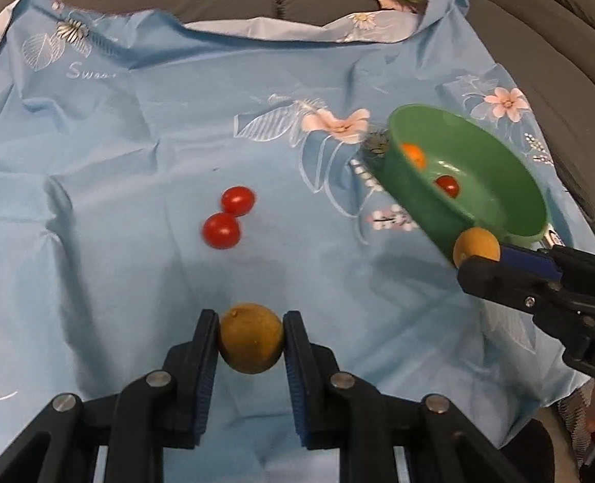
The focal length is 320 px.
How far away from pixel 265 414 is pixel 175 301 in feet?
0.333

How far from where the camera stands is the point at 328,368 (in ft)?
0.284

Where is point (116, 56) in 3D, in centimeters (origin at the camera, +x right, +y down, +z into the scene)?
(-28.1, -30.4, 38.1)

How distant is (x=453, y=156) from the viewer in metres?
0.371

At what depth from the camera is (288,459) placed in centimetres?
13.7

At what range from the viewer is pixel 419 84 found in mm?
613

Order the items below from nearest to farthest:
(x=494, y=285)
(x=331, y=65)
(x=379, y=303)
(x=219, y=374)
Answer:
(x=494, y=285)
(x=219, y=374)
(x=379, y=303)
(x=331, y=65)

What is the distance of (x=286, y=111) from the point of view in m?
0.336

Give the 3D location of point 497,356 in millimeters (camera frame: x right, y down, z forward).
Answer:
(177, 97, 220)

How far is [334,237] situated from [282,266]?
0.058 metres

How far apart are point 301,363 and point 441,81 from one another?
0.769 metres

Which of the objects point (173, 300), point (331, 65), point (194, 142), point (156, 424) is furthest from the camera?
point (331, 65)

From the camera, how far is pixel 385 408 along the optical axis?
0.224 feet

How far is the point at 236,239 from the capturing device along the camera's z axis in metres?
0.241

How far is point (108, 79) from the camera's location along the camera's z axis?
371mm

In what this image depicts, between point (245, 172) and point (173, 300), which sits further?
point (245, 172)

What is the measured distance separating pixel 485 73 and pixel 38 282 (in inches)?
36.79

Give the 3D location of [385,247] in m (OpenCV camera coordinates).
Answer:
(0.075, 0.005, 0.261)

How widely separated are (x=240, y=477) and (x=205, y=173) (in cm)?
25.9

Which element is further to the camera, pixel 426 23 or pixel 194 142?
pixel 426 23

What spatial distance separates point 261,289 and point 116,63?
453mm

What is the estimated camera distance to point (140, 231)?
0.238m
